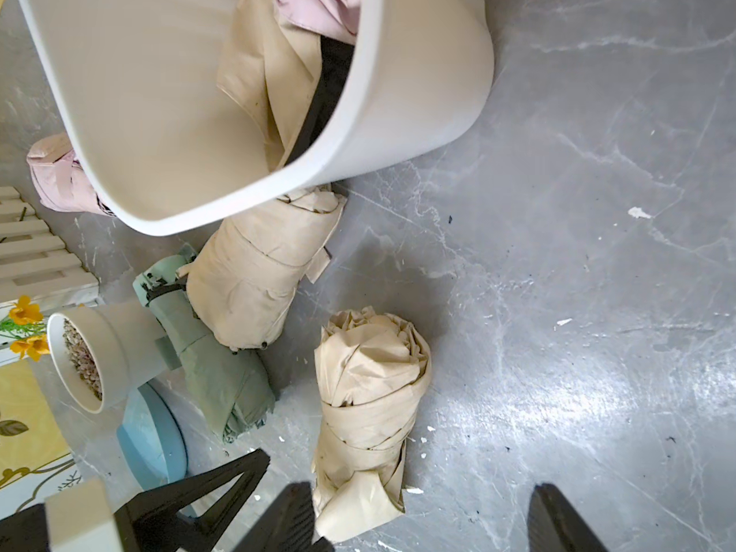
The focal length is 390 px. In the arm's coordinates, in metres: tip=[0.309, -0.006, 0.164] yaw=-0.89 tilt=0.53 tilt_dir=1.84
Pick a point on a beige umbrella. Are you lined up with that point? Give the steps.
Beige umbrella: at (372, 351)
Where the gripper would land: (543, 309)
Error right in the picture ~ -0.081 m
Error up in the picture ~ -0.019 m
Picture right, in the arm's axes = (cos(yaw), sin(yaw)) = (cos(-0.89), sin(-0.89)) = (0.629, -0.777)
Picture up, in the arm's axes = (-sin(yaw), cos(yaw)) = (0.777, 0.629)
Move = error right * picture right + error up * picture up = -0.081 * (0.629, -0.777) + (-0.019) * (0.777, 0.629) = (-0.066, 0.051) m
New position = tip + move = (0.309, -0.006) + (-0.066, 0.051) = (0.243, 0.045) m
Length of the move = sqrt((-0.066)**2 + 0.051**2) = 0.083 m
Lined up (within 0.02 m)? 0.083 >= 0.02, so no
